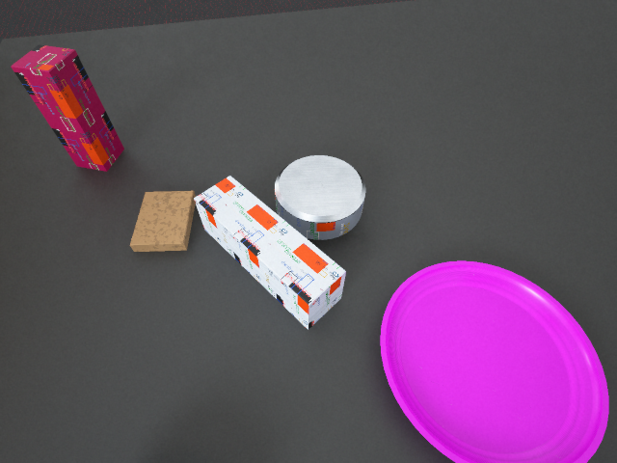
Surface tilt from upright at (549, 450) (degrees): 55°
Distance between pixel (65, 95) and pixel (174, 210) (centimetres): 13.4 centimeters
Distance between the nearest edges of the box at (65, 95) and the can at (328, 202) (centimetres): 18.8 centimeters
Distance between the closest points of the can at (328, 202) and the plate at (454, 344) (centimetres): 7.1 centimeters
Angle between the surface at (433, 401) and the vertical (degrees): 90°
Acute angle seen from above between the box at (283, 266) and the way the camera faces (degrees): 46°
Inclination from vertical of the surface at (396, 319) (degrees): 51°
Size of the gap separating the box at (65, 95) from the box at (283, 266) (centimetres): 14.0 centimeters
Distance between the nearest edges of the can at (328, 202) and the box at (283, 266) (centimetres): 1.6 centimeters
